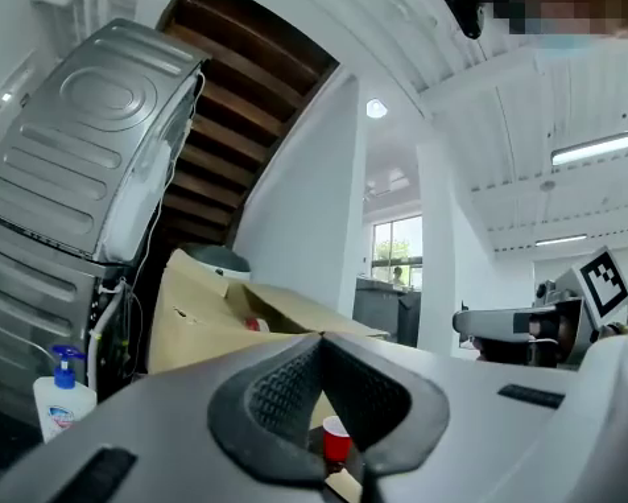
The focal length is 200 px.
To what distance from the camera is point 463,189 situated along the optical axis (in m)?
2.252

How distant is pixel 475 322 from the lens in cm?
16.2

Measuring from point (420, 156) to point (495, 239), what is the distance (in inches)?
164.54

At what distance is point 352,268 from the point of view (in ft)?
2.806

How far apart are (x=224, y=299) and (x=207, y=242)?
1.510 metres

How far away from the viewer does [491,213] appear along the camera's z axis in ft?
9.437

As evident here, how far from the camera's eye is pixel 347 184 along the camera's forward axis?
3.055ft

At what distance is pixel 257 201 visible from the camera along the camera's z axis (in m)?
1.971

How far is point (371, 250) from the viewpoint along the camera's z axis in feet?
17.245

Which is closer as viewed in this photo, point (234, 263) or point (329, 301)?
point (329, 301)

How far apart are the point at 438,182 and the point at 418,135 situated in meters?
0.488

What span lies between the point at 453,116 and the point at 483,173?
111.4 cm

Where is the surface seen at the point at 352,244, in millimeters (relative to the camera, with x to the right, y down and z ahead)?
(172, -29, 870)

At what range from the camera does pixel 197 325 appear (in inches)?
11.53

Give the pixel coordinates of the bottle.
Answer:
(63, 396)

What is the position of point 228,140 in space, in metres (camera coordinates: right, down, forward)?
(-0.684, -0.882, 1.386)

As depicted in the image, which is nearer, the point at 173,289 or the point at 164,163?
the point at 173,289

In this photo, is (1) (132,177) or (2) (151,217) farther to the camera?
(2) (151,217)
